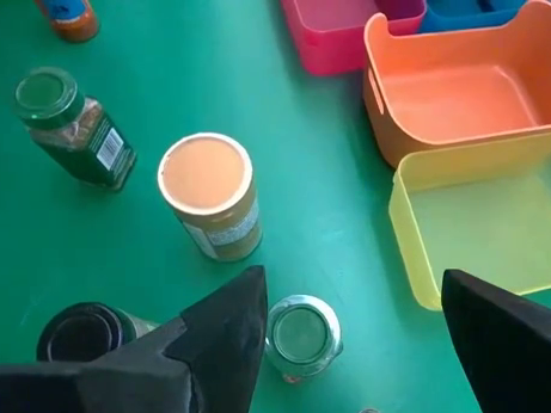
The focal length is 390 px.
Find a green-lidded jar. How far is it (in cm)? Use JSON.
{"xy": [305, 345], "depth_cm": 21.2}
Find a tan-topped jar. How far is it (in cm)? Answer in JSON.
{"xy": [206, 185], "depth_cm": 23.9}
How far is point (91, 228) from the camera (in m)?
0.335
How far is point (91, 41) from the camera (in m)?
0.411
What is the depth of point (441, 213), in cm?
36.5
